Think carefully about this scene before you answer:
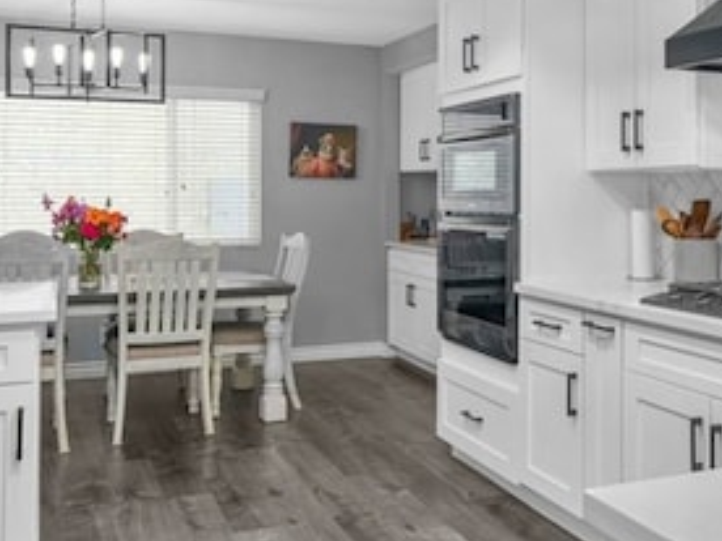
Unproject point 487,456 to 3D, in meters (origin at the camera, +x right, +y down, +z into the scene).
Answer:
(0.54, 0.76, 3.71)

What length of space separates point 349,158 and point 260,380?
5.82 ft

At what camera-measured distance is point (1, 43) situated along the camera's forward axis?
5.83 metres

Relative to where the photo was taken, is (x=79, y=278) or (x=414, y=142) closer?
(x=79, y=278)

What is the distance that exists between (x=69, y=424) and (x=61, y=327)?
730 mm

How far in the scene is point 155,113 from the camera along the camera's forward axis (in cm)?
616

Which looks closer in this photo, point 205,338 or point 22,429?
point 22,429

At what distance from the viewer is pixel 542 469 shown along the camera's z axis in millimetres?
3311

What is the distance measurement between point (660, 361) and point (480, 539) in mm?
975

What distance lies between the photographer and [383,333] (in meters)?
6.77

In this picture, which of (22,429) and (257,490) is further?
(257,490)

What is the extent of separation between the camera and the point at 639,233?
3378 millimetres

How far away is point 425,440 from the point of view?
14.6 feet

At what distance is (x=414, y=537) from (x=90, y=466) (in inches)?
66.4

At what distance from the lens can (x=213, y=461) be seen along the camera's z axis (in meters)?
4.21

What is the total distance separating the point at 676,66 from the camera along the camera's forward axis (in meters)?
2.61

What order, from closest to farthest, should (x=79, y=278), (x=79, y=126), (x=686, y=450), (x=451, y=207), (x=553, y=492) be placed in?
1. (x=686, y=450)
2. (x=553, y=492)
3. (x=451, y=207)
4. (x=79, y=278)
5. (x=79, y=126)

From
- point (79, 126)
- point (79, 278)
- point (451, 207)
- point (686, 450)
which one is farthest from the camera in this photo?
point (79, 126)

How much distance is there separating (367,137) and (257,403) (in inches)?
91.2

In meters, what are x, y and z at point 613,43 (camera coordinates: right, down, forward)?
(0.99, -0.89, 3.33)

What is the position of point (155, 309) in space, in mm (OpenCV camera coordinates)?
(-998, 183, 4535)

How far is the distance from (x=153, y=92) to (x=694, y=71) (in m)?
4.05

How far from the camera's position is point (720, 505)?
0.90m
